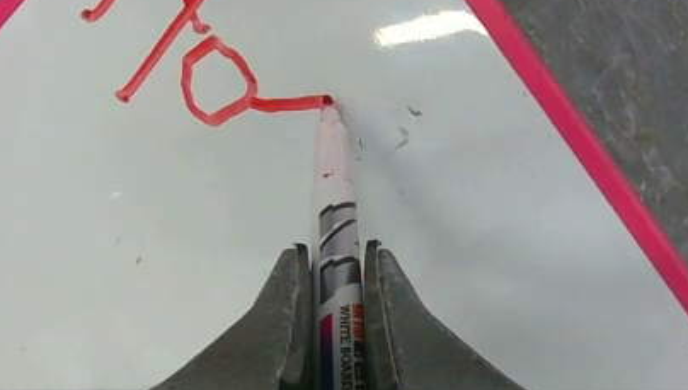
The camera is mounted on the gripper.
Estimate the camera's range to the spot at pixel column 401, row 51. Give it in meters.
0.177

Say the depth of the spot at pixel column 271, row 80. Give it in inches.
7.5

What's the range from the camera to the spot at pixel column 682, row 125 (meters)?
0.411

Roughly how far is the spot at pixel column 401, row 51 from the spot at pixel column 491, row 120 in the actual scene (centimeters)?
2.7

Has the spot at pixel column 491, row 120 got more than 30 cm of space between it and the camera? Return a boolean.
False

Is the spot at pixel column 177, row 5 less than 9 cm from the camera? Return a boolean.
False

